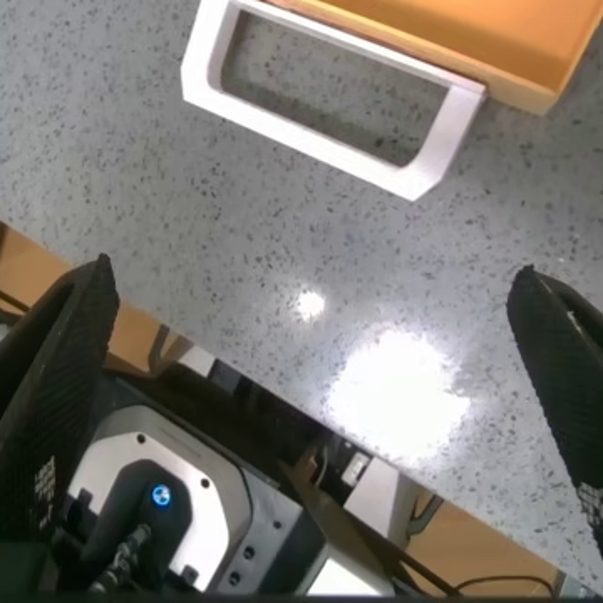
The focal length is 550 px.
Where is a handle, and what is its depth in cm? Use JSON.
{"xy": [411, 178], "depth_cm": 25.3}
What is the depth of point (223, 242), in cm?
33.0
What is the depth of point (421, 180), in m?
0.25
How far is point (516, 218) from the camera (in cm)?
27.1
